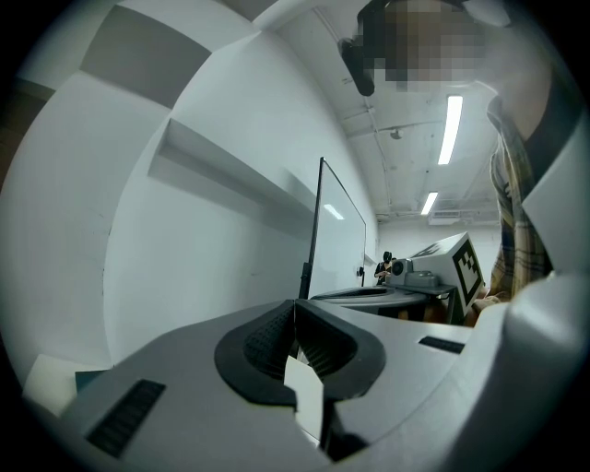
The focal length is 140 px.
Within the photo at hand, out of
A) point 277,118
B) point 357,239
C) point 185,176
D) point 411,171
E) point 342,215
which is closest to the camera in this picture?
point 185,176

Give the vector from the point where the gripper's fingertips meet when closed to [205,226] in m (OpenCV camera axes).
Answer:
(-0.374, -0.082, 0.399)

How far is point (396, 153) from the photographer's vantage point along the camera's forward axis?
1.800m

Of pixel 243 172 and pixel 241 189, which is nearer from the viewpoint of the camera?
pixel 243 172

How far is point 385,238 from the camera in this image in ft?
12.913

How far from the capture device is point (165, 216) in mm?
387

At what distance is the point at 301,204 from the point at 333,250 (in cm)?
31.5

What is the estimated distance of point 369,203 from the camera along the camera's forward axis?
2859 mm

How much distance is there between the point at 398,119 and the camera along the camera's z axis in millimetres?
1272

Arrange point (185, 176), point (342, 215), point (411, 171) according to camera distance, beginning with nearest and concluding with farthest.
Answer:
point (185, 176) < point (342, 215) < point (411, 171)

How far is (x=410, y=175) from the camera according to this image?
2149 millimetres

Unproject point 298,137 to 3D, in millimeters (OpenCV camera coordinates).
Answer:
(18, -607, 784)

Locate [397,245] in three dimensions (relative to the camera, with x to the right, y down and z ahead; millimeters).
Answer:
(3124, 377, 3696)

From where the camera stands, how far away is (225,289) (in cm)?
56.6

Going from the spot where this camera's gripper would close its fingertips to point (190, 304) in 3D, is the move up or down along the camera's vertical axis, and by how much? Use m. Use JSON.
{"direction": "down", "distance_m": 0.229}

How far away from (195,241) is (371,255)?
3.369 metres

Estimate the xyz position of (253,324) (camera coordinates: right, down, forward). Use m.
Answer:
(-0.024, 0.053, 0.071)

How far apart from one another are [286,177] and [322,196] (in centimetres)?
20.6

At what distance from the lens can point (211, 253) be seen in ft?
1.733

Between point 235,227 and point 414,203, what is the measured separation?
4112 millimetres

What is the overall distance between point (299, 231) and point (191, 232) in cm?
68.7

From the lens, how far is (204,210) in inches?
19.88

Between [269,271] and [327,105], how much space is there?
190.3cm

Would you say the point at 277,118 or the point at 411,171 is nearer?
the point at 277,118

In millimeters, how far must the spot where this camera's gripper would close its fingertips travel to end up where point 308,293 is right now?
464

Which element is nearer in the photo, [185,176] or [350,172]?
[185,176]

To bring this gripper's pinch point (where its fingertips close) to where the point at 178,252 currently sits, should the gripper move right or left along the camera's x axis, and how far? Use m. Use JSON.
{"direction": "left", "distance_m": 0.439}
